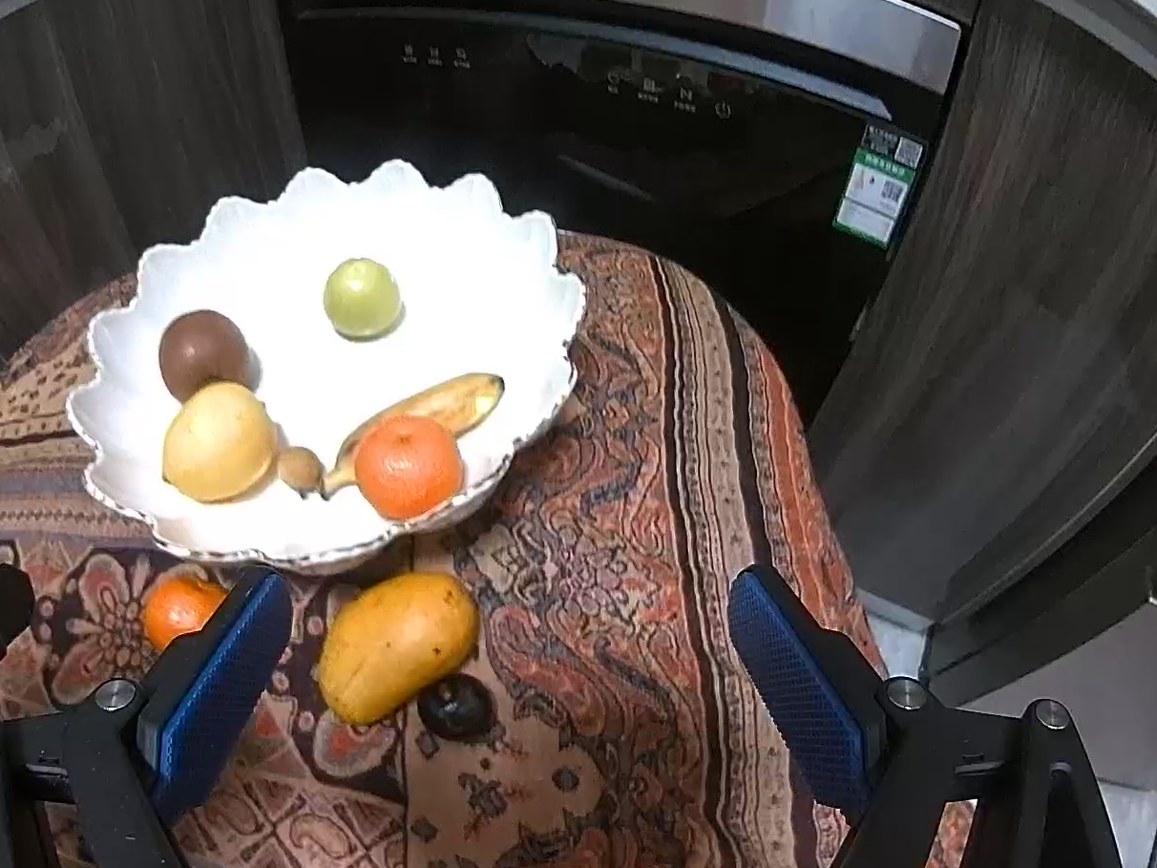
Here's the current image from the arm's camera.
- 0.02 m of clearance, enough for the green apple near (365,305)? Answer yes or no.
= no
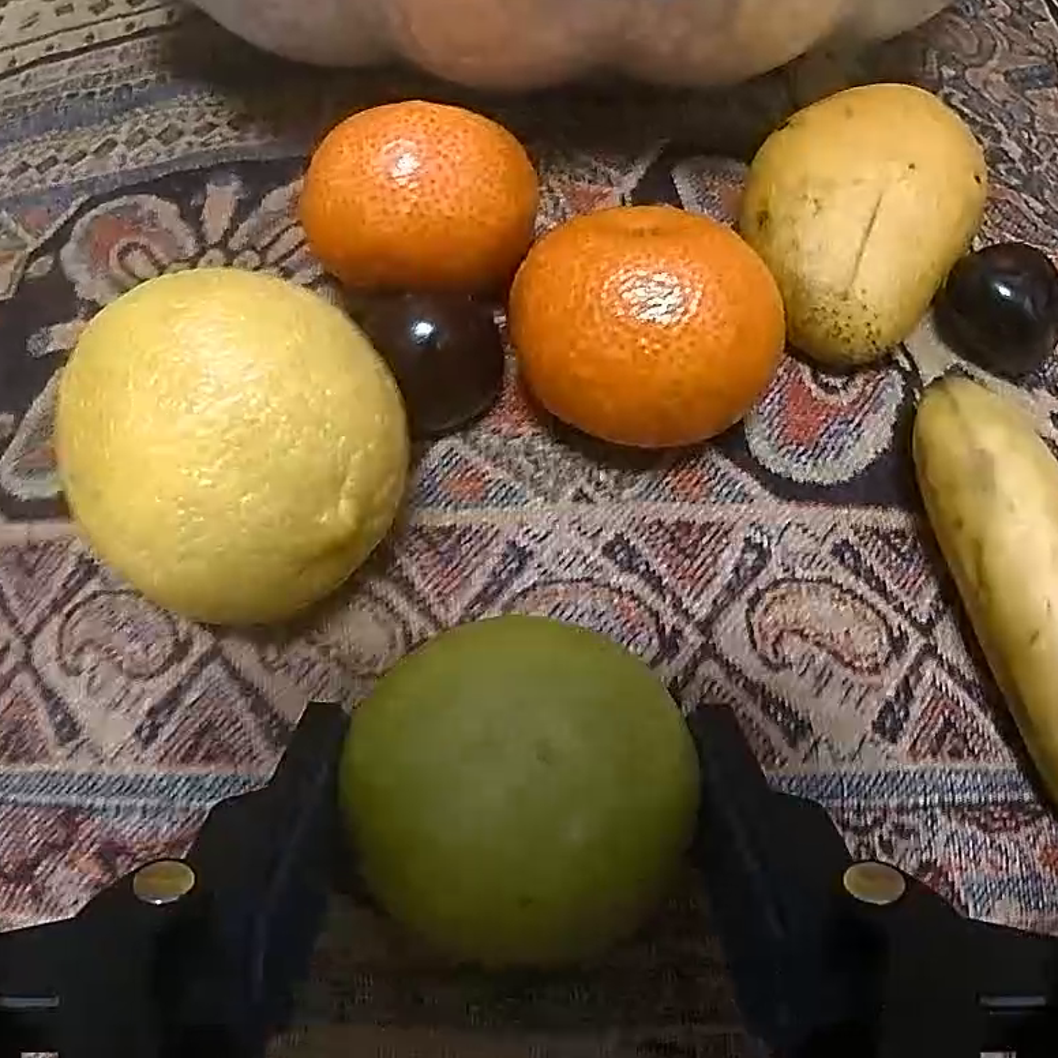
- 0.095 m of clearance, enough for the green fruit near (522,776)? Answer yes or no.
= yes
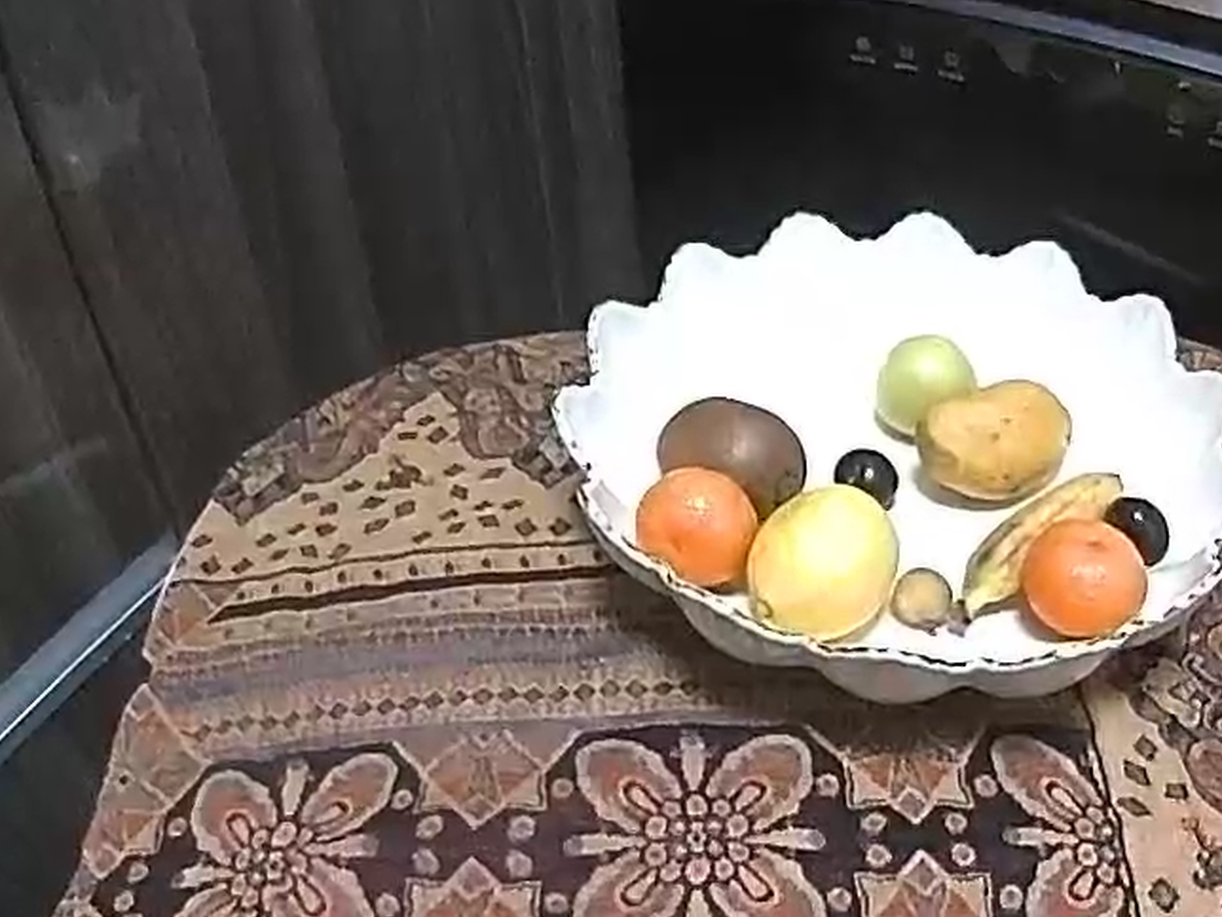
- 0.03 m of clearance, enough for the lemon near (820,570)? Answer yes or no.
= no
